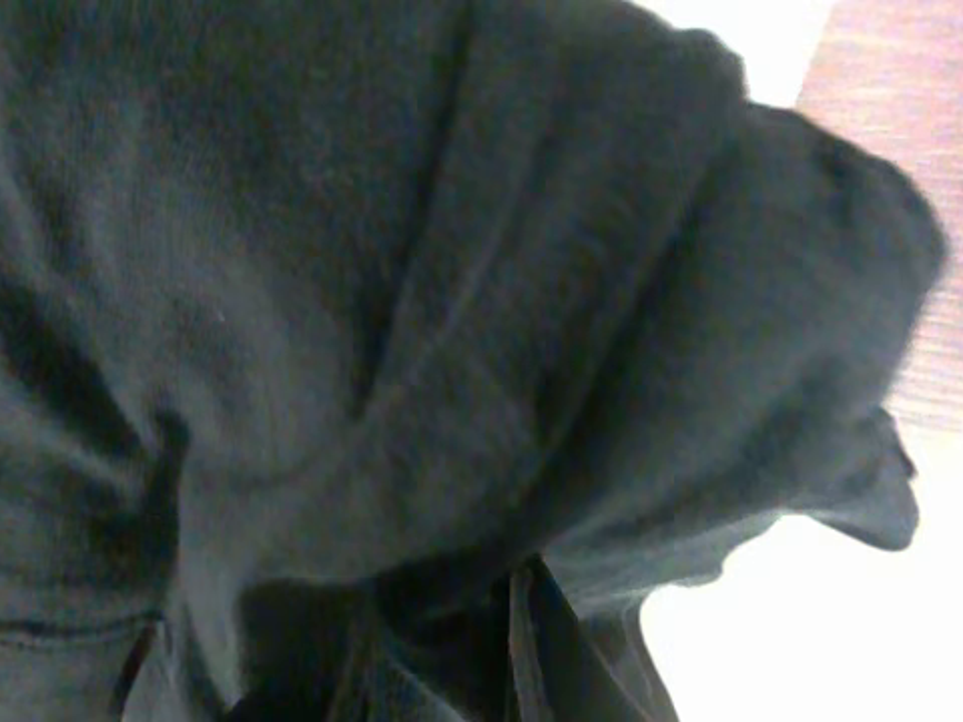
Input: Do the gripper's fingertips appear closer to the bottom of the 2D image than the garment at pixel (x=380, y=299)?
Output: Yes.
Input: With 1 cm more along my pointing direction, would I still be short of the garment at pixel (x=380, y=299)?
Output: Yes.
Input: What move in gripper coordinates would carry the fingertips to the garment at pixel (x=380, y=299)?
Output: Left by 0.5 cm, up by 3.8 cm, forward by 2.2 cm.
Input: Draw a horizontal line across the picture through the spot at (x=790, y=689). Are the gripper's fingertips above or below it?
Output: Above.
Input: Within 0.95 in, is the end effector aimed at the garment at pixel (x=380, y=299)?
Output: No.
